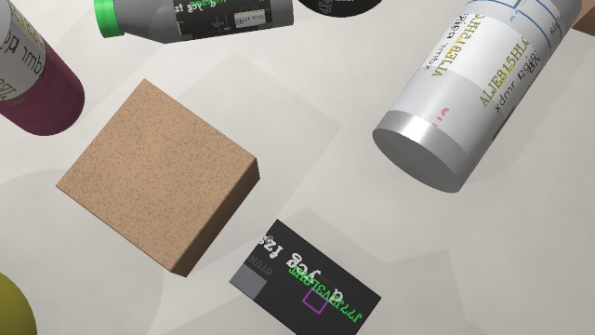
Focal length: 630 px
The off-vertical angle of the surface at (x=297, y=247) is 90°.
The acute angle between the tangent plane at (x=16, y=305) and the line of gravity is 4°.
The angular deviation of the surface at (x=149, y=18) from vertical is 42°.
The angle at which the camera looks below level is 77°.
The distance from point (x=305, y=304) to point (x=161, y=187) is 118 mm.
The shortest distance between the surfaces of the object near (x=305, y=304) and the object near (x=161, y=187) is 27 mm.
